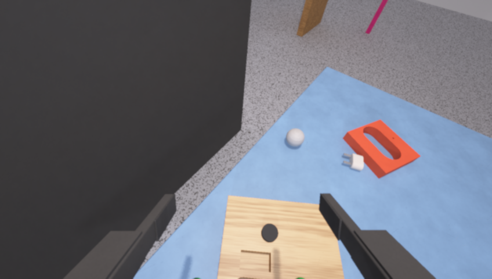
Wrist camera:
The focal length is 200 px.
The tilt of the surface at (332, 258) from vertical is 90 degrees.
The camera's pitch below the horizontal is 53 degrees.
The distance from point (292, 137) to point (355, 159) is 5.9 inches.
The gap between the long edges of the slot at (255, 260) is 0.9 inches.
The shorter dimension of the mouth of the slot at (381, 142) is 1.9 inches.
